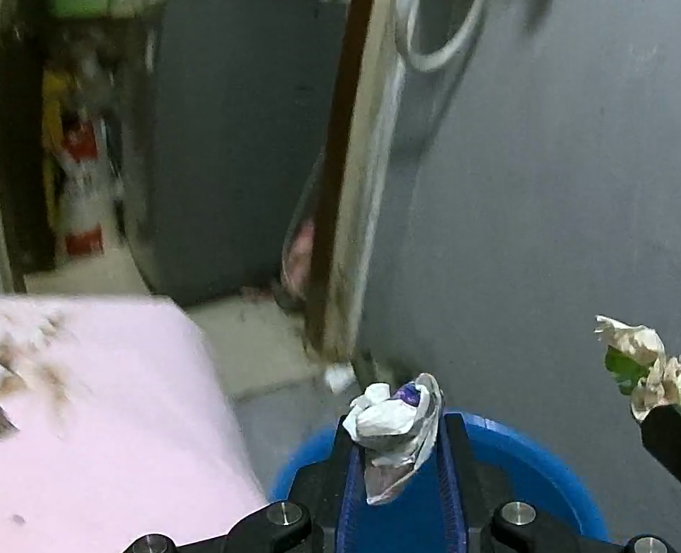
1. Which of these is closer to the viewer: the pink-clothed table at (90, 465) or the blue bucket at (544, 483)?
the pink-clothed table
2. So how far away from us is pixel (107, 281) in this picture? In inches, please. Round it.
51 inches
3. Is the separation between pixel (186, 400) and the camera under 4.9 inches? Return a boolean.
false
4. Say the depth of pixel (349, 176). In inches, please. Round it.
34 inches
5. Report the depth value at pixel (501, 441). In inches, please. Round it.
15 inches
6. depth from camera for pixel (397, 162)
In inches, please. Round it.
34 inches
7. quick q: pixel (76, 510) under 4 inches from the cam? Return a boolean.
false
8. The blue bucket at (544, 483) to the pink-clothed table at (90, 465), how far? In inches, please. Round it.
14 inches
